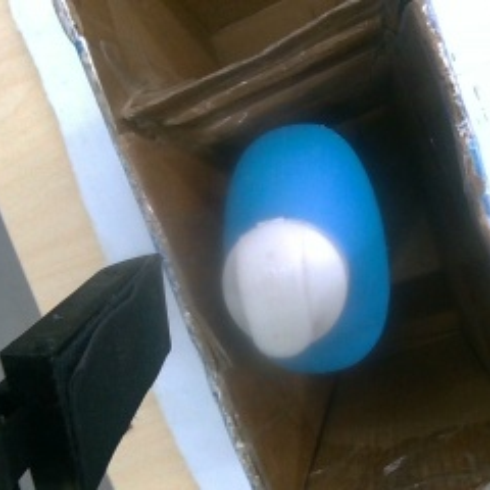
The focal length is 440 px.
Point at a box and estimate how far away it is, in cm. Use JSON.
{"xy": [395, 437], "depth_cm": 18.9}
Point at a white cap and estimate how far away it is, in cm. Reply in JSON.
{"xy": [286, 270], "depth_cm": 10.6}
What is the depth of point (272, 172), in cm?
13.7
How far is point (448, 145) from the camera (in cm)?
13.8
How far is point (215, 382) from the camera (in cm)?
14.7
